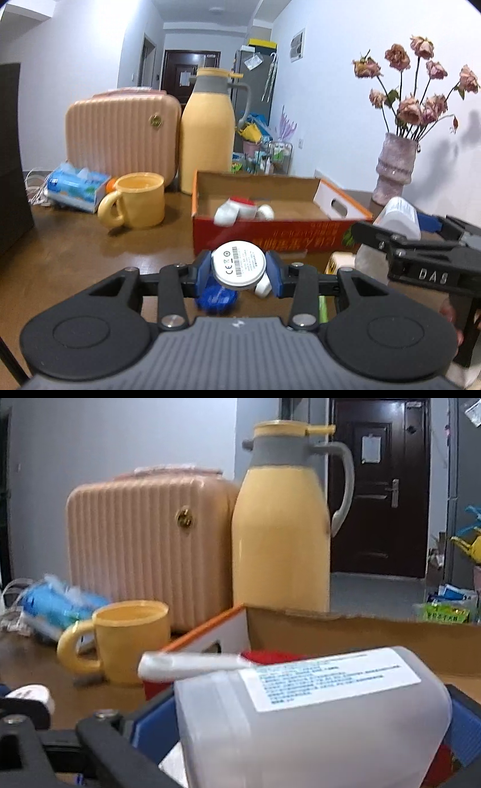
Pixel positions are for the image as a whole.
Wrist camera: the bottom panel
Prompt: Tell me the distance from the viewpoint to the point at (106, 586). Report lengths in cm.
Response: 68.0 cm

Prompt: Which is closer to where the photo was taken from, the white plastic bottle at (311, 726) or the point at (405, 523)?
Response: The white plastic bottle at (311, 726)

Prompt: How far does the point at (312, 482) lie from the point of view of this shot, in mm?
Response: 556 mm

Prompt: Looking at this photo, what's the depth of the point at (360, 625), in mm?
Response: 496 mm

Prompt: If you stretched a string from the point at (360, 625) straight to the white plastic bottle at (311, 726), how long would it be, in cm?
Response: 41.7 cm

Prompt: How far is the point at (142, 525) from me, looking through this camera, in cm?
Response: 62.4 cm

